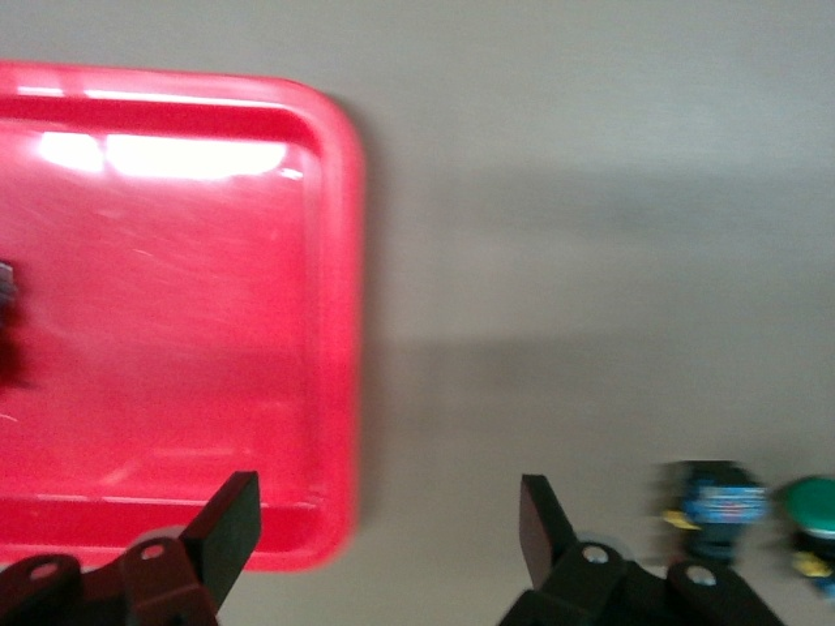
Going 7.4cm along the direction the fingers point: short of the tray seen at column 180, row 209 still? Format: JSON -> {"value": true}
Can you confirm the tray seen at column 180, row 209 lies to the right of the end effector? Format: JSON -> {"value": false}
